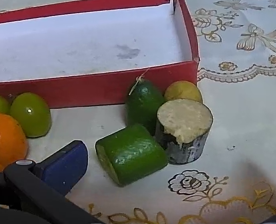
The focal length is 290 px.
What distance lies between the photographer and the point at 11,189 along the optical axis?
88mm

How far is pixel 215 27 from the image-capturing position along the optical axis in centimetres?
35.0

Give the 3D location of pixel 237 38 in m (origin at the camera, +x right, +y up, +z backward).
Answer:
(0.113, 0.083, -0.319)

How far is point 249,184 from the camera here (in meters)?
0.168

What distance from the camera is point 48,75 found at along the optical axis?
0.983 feet

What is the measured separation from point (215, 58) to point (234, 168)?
0.146 m

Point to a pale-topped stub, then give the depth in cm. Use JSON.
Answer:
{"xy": [184, 131], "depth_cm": 17.2}

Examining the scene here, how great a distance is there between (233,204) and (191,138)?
0.046 metres

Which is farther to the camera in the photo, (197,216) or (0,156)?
(0,156)

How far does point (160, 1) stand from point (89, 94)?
0.200 m

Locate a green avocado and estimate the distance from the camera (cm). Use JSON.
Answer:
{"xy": [143, 101], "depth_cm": 20.5}

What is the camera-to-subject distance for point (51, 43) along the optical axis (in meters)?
0.357

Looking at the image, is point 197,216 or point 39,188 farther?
point 197,216

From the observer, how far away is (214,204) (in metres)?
0.161

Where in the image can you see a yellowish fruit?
[182, 92]

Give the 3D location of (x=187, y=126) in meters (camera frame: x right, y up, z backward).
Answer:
(0.029, -0.009, -0.173)

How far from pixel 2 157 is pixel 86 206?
6.5cm

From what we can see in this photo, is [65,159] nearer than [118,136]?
Yes

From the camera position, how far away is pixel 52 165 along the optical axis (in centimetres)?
10.9

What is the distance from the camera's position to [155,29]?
1.157ft
